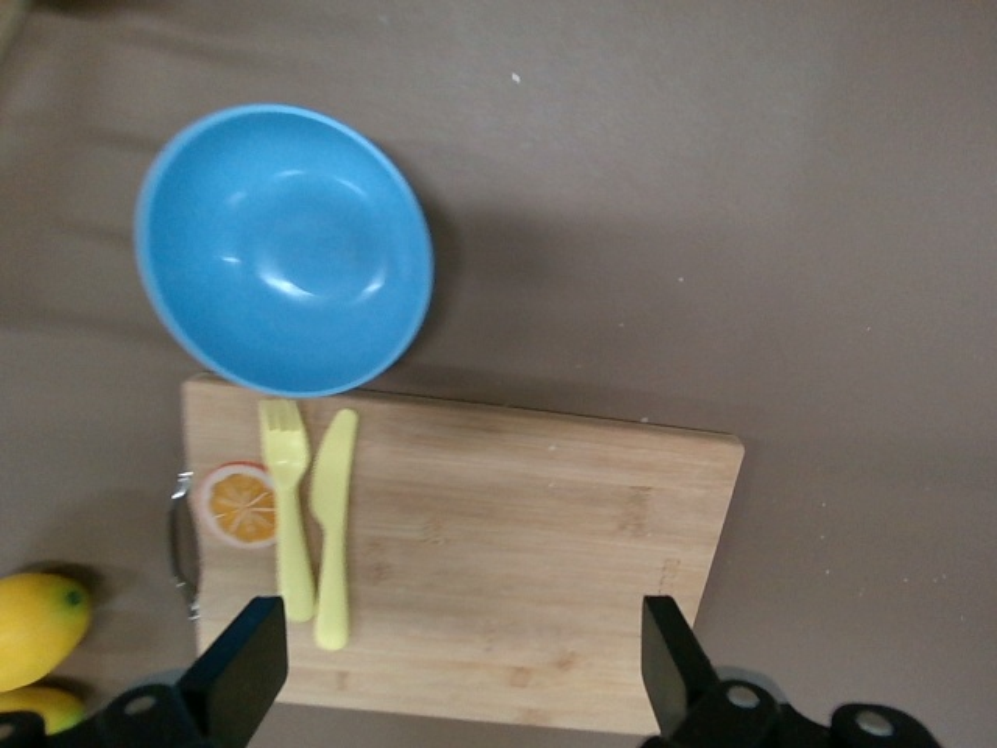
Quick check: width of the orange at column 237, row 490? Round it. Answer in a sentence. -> Edge to edge, the orange at column 237, row 490 spans 4 cm.
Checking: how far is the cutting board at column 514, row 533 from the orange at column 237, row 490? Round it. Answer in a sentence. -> Going straight from the cutting board at column 514, row 533 to the orange at column 237, row 490 covers 17 cm.
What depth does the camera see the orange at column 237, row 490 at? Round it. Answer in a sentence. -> Looking through the camera, the orange at column 237, row 490 is about 36 cm away.
